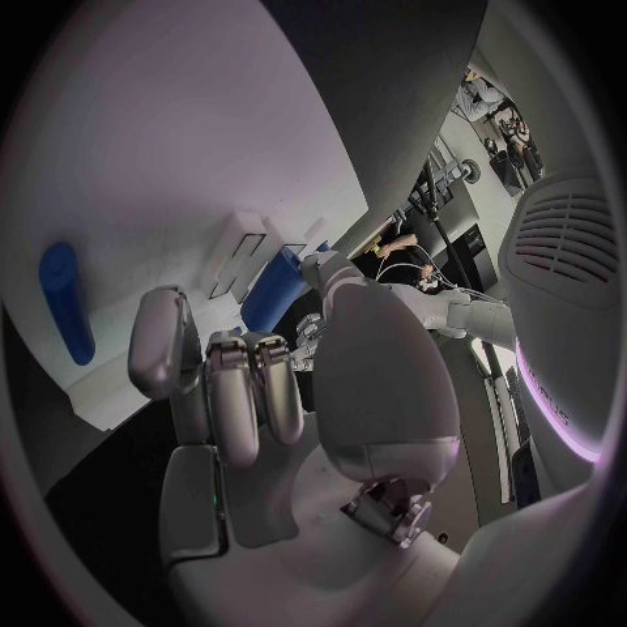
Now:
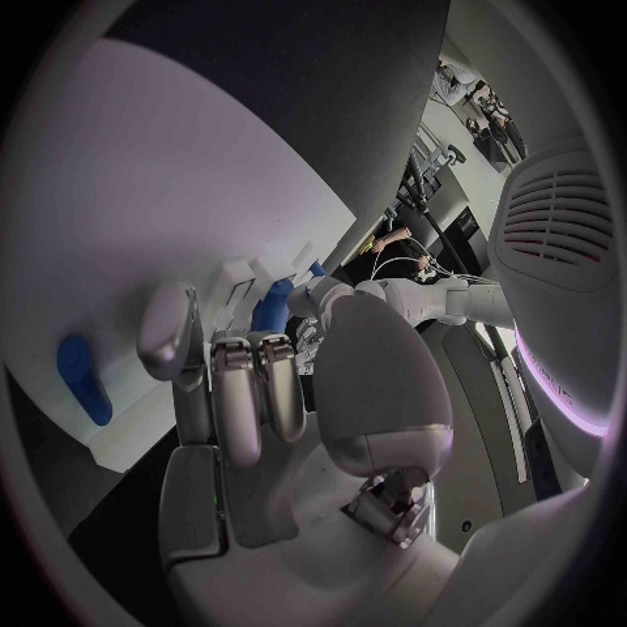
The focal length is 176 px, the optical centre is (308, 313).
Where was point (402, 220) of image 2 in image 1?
[411, 225]
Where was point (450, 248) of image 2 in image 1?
[456, 261]
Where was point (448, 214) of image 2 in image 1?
[457, 228]
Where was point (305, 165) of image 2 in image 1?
[331, 127]
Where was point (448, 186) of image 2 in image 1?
[460, 200]
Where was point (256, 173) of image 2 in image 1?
[285, 115]
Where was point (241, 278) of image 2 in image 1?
[251, 230]
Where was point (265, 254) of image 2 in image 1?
[278, 215]
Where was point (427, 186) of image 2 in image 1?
[439, 195]
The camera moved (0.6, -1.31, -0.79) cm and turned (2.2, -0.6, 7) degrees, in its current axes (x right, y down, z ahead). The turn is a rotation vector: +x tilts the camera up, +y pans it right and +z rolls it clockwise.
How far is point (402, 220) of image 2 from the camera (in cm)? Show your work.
Match in image 1: (411, 225)
Lens distortion: too large to triangulate
Depth by eye ≈ 124.4 cm
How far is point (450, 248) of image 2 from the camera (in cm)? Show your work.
Match in image 1: (456, 261)
Lens distortion: too large to triangulate
Depth by eye ≈ 59.7 cm
